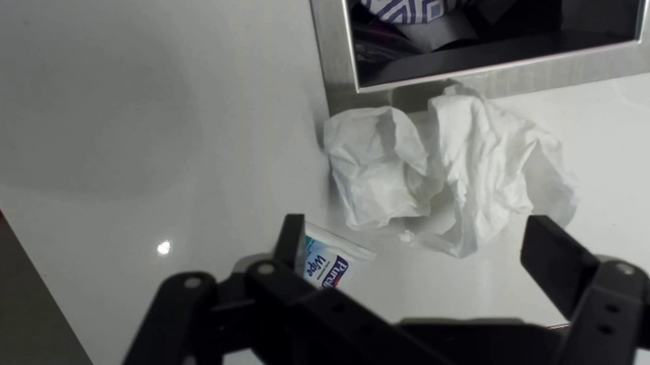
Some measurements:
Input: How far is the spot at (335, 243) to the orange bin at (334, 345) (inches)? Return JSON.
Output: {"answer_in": null}
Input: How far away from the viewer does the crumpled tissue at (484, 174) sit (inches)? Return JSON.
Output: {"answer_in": 8.0}
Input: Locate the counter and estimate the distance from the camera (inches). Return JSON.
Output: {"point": [146, 98], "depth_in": 8.7}
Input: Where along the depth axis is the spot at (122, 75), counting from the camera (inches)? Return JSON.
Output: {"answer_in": 8.5}
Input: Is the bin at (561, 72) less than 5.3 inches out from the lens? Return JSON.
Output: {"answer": false}
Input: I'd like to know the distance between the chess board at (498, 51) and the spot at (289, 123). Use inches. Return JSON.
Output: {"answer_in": null}
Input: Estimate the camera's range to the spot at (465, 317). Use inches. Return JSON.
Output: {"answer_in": 11.6}
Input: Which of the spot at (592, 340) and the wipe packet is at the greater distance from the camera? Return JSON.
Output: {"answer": "wipe packet"}
